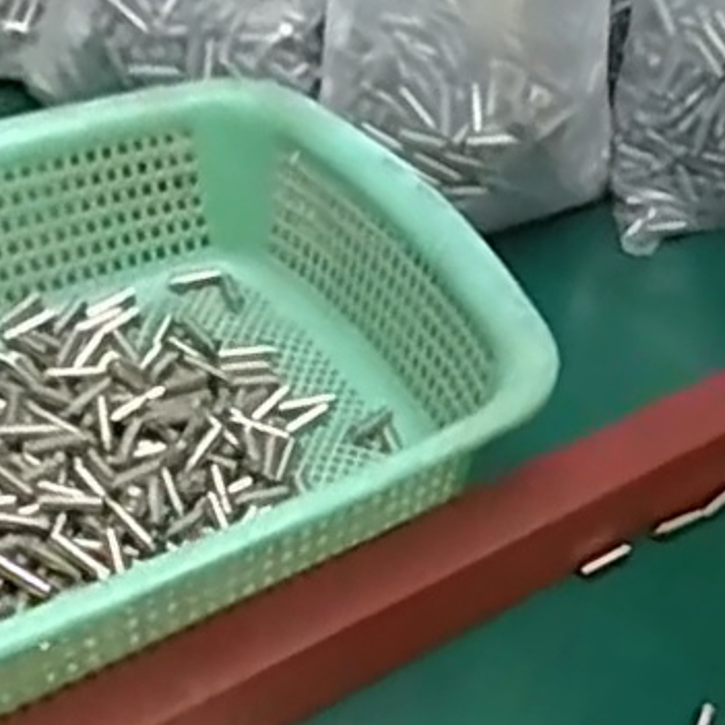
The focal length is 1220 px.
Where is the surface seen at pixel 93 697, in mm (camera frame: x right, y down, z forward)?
(-75, 93, 342)

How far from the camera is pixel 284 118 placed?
47.1 cm

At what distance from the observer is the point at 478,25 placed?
0.521 m

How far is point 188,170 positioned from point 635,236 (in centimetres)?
20.1

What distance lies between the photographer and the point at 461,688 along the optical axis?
376mm

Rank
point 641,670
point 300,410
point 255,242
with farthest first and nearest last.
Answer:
1. point 255,242
2. point 300,410
3. point 641,670

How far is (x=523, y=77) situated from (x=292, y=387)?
159 mm

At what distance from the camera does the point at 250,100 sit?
47.9 centimetres

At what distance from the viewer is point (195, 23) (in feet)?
1.772

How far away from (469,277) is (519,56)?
138 millimetres

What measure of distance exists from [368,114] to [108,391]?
6.34 inches

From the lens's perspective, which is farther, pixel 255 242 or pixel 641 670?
pixel 255 242

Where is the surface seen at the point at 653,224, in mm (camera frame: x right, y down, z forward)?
(134, -64, 561)

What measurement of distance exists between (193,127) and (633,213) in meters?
0.203

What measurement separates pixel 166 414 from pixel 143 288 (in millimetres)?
90

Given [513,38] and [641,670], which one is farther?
[513,38]

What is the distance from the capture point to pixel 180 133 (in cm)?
49.5

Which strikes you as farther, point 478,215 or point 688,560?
point 478,215

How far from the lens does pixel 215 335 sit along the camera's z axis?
492 millimetres

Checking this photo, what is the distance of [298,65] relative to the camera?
0.563 meters

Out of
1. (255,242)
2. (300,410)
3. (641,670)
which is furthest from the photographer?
(255,242)

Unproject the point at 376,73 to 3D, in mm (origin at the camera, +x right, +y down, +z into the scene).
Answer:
(7, -116, 513)

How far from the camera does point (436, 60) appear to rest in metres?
0.506
